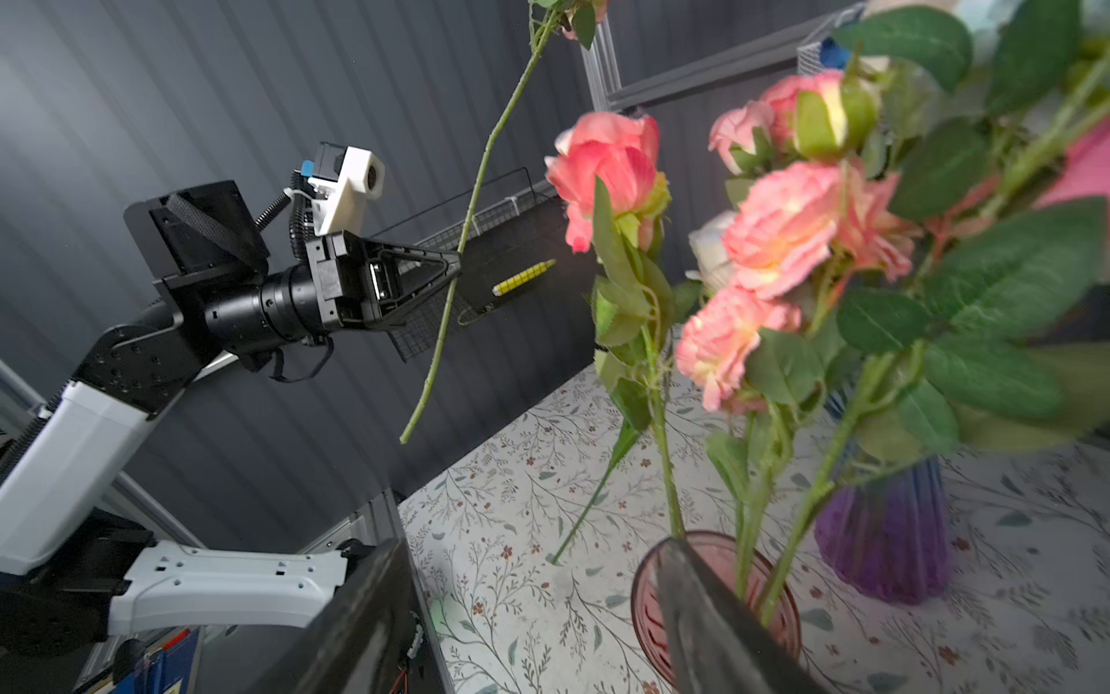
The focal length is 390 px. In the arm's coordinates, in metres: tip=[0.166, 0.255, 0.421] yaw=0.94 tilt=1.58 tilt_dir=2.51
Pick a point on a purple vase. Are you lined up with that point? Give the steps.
Purple vase: pixel (880, 531)
Where the gripper would land if it went straight down: below the image
Gap right in the image ≈ 0.233 m
Gap up in the image ≈ 0.178 m
Image right, in the arm's axes = (cos(yaw), sin(yaw)) = (cos(0.94), sin(0.94)) = (0.590, 0.808)
Image up, in the arm's axes = (-sin(yaw), cos(yaw)) = (-0.808, 0.590)
Move = gap right × image right + gap up × image up = 0.233 × (0.590, 0.808) + 0.178 × (-0.808, 0.590) = (-0.006, 0.293) m
New position = tip + move = (0.166, 0.255) + (-0.006, 0.293) = (0.160, 0.548) m
Length of the move = √((-0.006)² + 0.293²) = 0.293 m
Lined up (within 0.02 m)? 0.293 ≥ 0.02, so no
